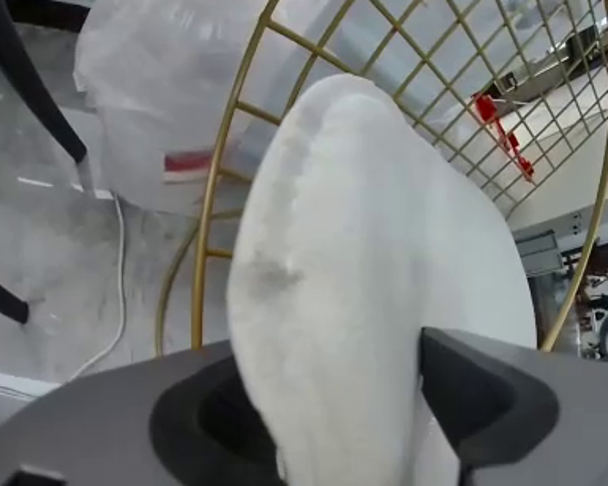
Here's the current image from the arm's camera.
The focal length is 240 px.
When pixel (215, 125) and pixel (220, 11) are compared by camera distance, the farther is pixel (215, 125).
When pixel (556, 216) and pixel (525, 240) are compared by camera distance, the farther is pixel (525, 240).
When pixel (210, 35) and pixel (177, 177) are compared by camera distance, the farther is pixel (177, 177).
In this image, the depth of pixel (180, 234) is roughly 19 inches.
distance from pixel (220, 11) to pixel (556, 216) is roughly 53 inches
